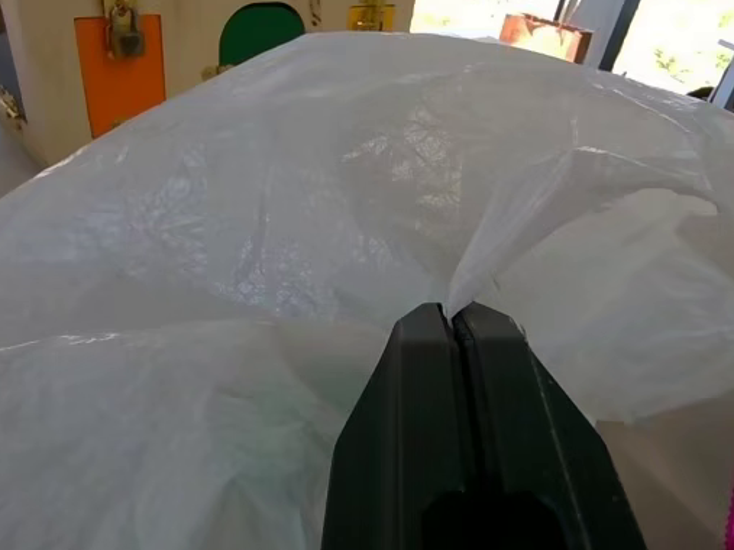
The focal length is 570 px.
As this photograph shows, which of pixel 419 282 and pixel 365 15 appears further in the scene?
pixel 365 15

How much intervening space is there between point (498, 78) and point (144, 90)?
0.301m

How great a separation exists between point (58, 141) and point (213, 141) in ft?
0.888

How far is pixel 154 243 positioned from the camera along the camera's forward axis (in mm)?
120

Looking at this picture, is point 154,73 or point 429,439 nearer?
point 429,439

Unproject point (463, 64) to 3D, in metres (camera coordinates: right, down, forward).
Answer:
(0.023, -0.050, 0.136)

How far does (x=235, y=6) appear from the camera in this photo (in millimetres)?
380

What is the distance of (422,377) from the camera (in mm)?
70

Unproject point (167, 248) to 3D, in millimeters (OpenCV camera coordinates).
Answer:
(-41, -5, 119)

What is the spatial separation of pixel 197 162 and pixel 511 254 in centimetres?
7.4

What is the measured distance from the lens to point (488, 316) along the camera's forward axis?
8.6 centimetres

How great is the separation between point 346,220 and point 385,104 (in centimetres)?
3.1

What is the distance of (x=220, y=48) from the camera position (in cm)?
39.0

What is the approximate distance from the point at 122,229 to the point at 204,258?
0.021m

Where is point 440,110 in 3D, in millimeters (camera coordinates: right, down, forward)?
(17, -37, 129)

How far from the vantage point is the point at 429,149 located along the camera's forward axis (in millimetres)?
124

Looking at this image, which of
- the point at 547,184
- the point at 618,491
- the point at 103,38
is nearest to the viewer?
the point at 618,491

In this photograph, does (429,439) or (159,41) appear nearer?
(429,439)

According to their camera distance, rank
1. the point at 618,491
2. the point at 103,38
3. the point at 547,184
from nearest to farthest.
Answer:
1. the point at 618,491
2. the point at 547,184
3. the point at 103,38

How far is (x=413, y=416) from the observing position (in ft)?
0.213

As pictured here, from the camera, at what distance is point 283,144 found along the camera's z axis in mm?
127

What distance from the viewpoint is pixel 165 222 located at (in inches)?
4.82
